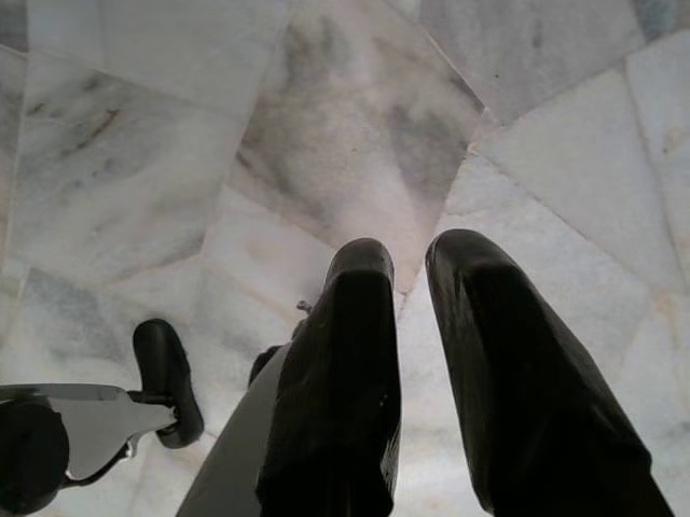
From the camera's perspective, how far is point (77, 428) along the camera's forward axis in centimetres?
37.5

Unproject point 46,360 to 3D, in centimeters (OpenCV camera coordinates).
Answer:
(-46.0, 16.2, 66.0)

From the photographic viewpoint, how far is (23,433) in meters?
0.322

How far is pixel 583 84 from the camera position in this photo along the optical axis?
24.55 inches

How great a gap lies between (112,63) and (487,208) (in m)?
0.597

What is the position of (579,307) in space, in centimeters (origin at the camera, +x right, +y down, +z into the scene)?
(33.5, 7.8, 63.4)

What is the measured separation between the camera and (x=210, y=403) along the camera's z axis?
65.0cm

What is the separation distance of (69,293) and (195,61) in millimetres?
397

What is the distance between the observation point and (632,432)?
0.063 meters

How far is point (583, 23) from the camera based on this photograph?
62.2 centimetres

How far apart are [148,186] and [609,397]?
686 mm

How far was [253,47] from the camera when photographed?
0.639 metres

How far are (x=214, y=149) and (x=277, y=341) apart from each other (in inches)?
11.81

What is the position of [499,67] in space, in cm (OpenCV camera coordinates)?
(21.6, -26.8, 62.5)

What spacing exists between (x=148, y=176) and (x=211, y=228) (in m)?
0.125

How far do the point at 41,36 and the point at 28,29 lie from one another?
0.072 feet

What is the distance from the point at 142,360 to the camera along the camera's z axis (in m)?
0.626

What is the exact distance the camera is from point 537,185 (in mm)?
629
